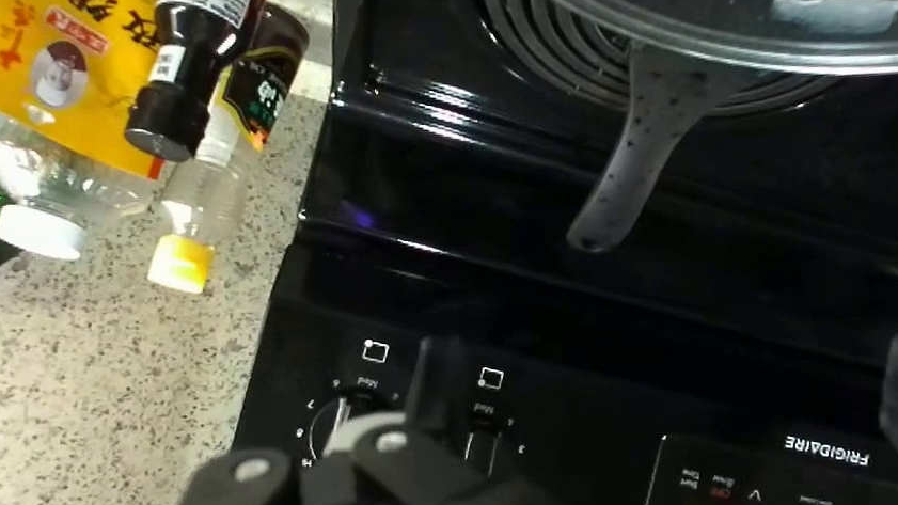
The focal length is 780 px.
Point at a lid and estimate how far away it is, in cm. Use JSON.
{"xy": [183, 258], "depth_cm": 50.4}
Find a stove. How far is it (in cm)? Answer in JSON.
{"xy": [866, 200], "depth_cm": 55.4}
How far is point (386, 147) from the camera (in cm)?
54.8
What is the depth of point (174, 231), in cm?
51.1
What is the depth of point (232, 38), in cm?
41.0
